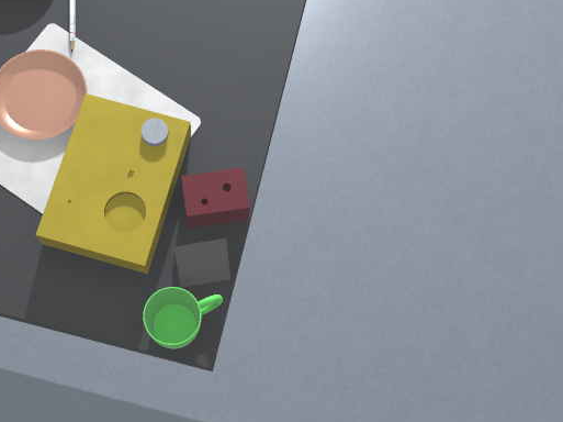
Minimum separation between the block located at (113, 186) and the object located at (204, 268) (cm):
2.9
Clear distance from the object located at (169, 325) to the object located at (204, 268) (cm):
2.2
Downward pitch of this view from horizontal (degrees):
74
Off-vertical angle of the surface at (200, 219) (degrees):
1
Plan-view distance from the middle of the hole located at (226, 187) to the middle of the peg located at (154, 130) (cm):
12.3
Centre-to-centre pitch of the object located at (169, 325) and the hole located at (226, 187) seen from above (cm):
18.4
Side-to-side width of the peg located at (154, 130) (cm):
3.6
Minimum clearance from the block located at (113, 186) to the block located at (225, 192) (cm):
1.1
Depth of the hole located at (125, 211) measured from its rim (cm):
0.9
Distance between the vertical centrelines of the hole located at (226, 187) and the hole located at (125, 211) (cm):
13.5
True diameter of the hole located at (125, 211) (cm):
5.5
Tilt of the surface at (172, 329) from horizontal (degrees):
0
